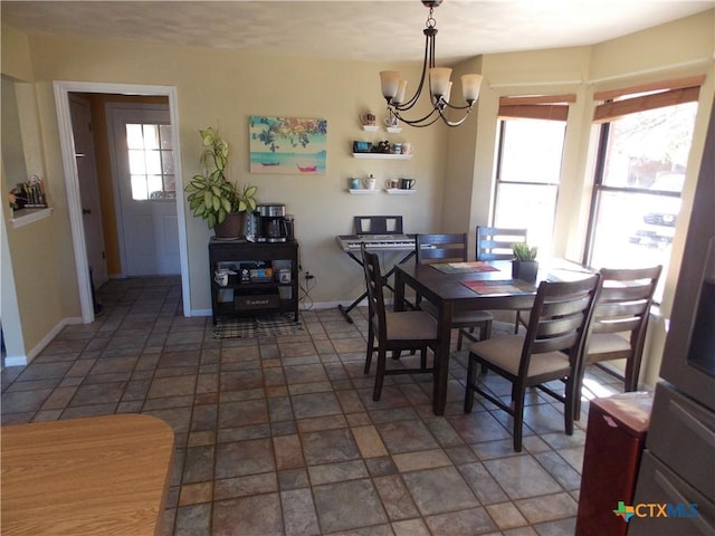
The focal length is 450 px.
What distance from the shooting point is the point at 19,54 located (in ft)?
11.0

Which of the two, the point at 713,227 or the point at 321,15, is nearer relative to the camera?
the point at 713,227

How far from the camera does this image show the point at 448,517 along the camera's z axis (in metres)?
1.92

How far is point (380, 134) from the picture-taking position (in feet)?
14.2

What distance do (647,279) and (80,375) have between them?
3.67m

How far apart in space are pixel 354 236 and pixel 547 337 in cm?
239

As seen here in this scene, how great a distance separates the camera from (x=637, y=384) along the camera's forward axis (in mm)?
2887

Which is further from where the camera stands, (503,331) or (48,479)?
(503,331)

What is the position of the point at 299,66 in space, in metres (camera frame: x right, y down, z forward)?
(-0.51, -1.80, 4.03)

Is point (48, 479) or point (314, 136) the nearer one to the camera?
point (48, 479)

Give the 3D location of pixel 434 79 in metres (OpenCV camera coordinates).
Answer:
(0.40, -0.98, 2.35)

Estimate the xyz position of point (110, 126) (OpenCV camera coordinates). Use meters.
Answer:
(-2.84, -1.62, 5.18)

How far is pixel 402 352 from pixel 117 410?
2007mm

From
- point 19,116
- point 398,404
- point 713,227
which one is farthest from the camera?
point 19,116

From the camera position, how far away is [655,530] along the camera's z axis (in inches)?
49.0

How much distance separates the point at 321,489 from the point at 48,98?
3663mm

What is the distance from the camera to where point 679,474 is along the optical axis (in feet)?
3.87

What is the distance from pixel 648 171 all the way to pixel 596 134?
1.92 feet

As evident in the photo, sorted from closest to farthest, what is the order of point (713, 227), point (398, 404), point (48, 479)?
point (48, 479)
point (713, 227)
point (398, 404)

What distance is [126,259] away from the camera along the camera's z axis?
219 inches

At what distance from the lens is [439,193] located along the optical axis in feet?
15.1

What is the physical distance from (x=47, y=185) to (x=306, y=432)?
121 inches

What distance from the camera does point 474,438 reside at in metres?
2.47
